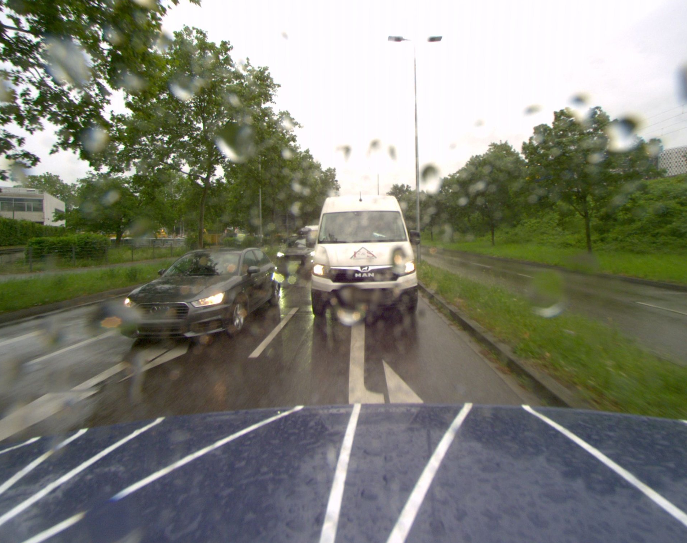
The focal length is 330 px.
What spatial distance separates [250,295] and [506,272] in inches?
474

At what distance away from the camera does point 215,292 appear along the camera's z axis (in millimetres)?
5432

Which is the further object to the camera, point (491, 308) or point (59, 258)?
point (59, 258)

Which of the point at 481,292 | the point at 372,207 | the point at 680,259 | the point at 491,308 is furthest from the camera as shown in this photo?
the point at 680,259

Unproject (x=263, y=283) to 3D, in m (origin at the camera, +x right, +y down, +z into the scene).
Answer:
(-1.62, 0.22, 6.87)

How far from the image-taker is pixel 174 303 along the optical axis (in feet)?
16.3

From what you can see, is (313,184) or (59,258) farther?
(313,184)

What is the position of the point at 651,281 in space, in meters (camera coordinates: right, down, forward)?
(10.43, 0.33, 10.71)

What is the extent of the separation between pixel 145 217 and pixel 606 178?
1540 inches

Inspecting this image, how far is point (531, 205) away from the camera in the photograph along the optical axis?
20528 mm

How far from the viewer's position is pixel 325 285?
5.82 metres

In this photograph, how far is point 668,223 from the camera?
788 inches

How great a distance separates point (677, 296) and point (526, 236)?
2664 cm

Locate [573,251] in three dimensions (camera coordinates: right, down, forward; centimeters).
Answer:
(1504, -134, 2070)

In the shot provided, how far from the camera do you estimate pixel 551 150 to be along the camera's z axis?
17.6 metres

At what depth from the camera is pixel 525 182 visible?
17.9 metres

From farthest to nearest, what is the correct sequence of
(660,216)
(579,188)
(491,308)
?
(660,216) > (579,188) > (491,308)

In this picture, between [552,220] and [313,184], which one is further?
[552,220]

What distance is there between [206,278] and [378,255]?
3149 mm

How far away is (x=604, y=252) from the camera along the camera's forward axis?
736 inches

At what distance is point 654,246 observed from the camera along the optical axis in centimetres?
1831

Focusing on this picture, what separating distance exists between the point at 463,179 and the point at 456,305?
29.2 meters

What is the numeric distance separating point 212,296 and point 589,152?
65.4ft
